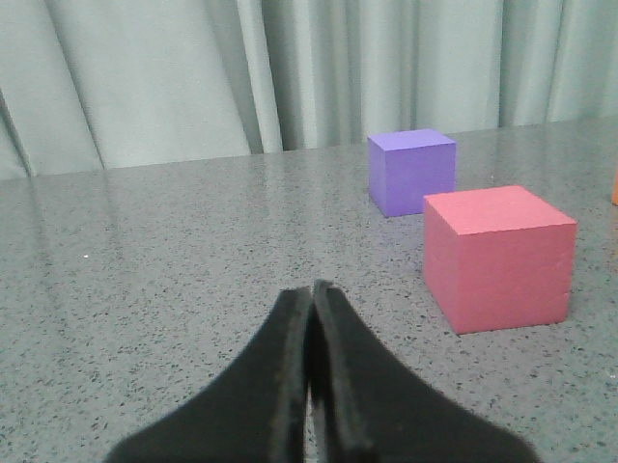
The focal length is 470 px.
If the robot was trying to centre the purple cube at [412, 161], did its aim overshoot to the right? Return JSON. -> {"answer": "no"}
If I flick the purple cube at [412, 161] sideways toward whichever left-or-right border of the image is farthest, does it go left or right? Return JSON. -> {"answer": "left"}
In a NumPy image array indexed as img[row, col] with row 0 at the top, is the row index of the pink cube at [500, 246] larger than that of the purple cube at [412, 161]? Return JSON. -> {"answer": "yes"}
If one arm comes in from the left edge of the photo and another from the right, which arm is nearer to the pink cube at [500, 246], right or left? Return JSON. -> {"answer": "right"}
If the pink cube at [500, 246] gets towed away from the middle of the image, which side goes first, left or right? Return JSON. -> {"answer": "right"}
